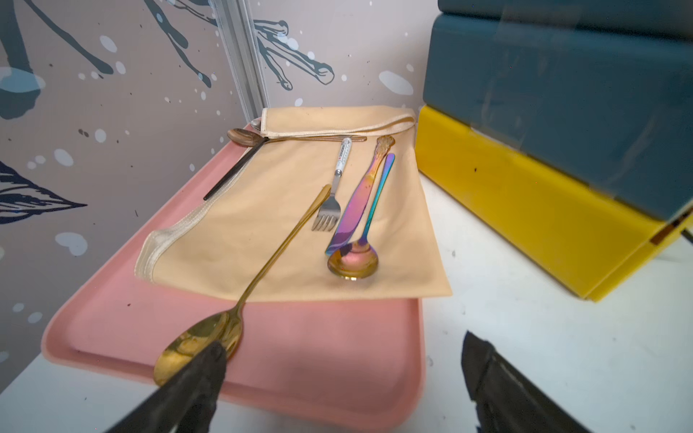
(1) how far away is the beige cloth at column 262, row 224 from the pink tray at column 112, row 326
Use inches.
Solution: Approx. 5.1 in.
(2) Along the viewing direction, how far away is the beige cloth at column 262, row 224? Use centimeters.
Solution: Approx. 24.4 cm.
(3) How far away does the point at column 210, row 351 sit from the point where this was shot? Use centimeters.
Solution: Approx. 8.5 cm.
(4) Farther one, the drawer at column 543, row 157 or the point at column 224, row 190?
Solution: The point at column 224, row 190.
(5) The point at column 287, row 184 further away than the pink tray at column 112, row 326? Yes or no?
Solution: Yes.
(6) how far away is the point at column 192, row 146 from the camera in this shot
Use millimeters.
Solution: Approx. 365 mm.
